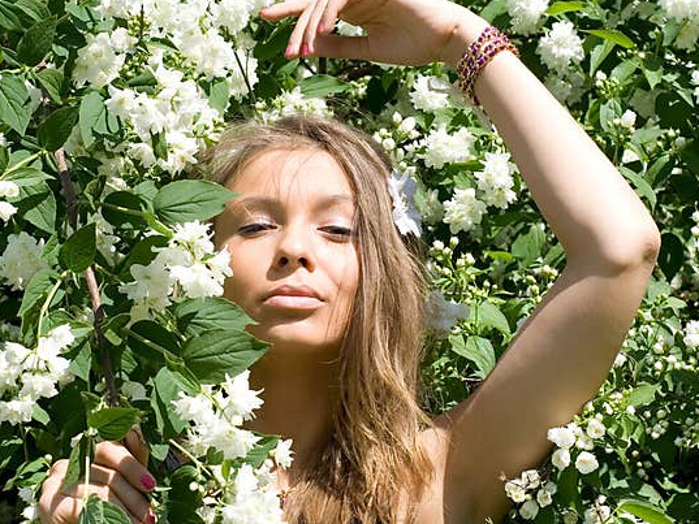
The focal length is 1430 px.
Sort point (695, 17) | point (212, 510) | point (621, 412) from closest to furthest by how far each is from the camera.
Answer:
point (212, 510) → point (621, 412) → point (695, 17)

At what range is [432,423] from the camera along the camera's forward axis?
8.75ft

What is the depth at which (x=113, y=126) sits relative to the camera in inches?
88.6

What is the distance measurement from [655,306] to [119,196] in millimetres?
1089

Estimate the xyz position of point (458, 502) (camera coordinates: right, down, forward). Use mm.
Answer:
(196, 433, 2567)

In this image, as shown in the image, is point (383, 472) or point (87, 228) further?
point (383, 472)

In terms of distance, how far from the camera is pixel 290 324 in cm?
245

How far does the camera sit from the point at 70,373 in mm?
2060

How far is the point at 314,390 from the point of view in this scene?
8.60 feet

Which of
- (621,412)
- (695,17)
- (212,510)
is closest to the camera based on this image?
(212,510)

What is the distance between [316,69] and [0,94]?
102 cm

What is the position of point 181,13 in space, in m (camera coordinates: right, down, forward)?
(-0.30, -0.44, 2.51)

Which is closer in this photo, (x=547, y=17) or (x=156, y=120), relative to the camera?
(x=156, y=120)

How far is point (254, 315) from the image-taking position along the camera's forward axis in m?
2.45

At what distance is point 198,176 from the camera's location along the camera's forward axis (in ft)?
8.83

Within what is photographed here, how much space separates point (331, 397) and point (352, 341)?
12cm

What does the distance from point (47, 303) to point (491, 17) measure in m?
1.33

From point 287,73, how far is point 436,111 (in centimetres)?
31

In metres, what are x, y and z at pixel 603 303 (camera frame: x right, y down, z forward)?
(0.42, 0.07, 2.40)

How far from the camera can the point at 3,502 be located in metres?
2.66

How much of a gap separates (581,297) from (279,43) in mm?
800

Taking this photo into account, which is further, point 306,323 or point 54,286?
point 306,323

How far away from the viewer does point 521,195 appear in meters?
2.93
